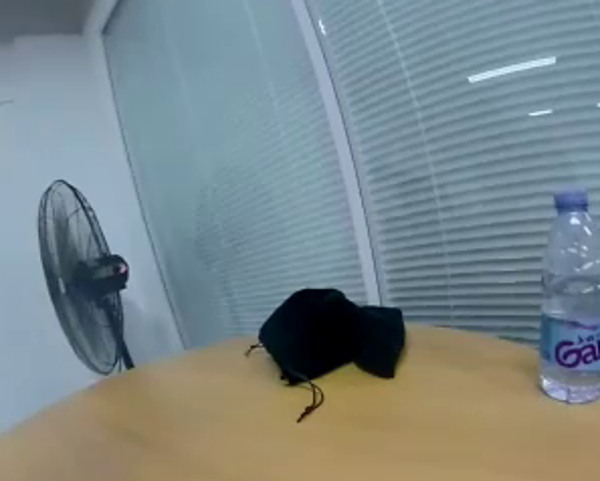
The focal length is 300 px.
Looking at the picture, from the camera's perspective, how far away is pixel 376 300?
68.8 centimetres

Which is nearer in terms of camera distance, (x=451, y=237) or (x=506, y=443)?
(x=506, y=443)

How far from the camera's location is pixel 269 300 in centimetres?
91.9

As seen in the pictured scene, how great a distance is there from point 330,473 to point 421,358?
22.8 centimetres

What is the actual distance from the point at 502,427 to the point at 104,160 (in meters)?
1.647

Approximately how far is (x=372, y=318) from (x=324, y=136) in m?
0.478

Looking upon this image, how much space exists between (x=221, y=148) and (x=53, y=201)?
80.7 cm

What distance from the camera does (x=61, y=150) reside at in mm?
1217

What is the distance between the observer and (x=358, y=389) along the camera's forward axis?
324mm

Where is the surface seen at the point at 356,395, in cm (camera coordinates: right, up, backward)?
(6.6, -17.1, -31.0)

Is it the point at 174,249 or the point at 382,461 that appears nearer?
the point at 382,461

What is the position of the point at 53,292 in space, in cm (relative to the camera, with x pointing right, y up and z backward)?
(-97.5, -13.9, -101.1)

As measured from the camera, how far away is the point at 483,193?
0.532m

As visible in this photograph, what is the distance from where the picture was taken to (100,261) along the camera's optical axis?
1037mm

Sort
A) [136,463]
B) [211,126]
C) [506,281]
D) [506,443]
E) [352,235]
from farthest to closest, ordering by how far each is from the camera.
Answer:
[211,126]
[352,235]
[506,281]
[136,463]
[506,443]

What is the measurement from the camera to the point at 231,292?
103.0 centimetres

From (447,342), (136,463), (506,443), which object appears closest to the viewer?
(506,443)

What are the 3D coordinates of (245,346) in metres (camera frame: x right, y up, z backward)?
(-0.116, -0.218, -0.605)

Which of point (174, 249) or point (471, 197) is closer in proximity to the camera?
point (471, 197)

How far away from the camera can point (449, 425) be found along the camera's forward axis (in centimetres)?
21.9

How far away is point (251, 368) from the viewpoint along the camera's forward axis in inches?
18.29

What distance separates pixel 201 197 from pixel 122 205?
1.766 ft

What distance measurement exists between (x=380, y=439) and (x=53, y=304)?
1.303 metres
